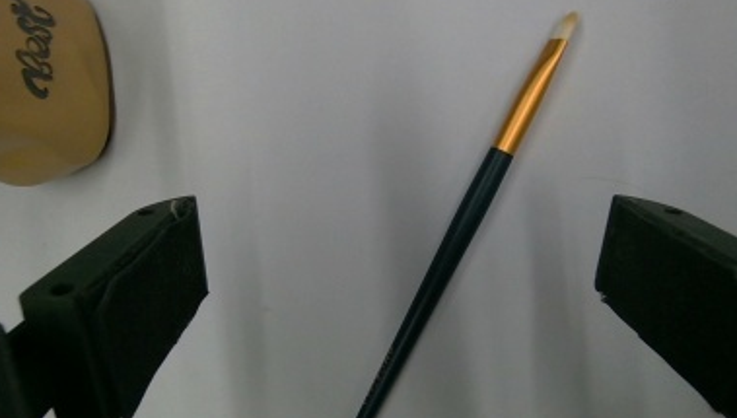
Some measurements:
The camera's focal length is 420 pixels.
Q1. What's the distance from my viewpoint to the brush located at (465, 228)? Report lengths in inches. Just the number.
A1. 5.1

Q2. Is it the case that the spot at pixel (203, 94) lies farther from the camera than the spot at pixel (434, 98)? Yes or no?
A2. yes

Q3. Estimate depth: the spot at pixel (572, 34). Report lengths in inches. Just the number.
A3. 4.8

Q4. what is distance between the spot at pixel (572, 34) and the brush located at (465, 228)
Report lengths in inches. Just the number.
A4. 2.6

Q5. Which sits in front relative to the camera, the spot at pixel (80, 107) or the spot at pixel (726, 205)?
A5. spot at pixel (726, 205)

Q6. The spot at pixel (203, 94) and the spot at pixel (621, 348): distance? Report lengths in inches. Just the number.
A6. 6.5

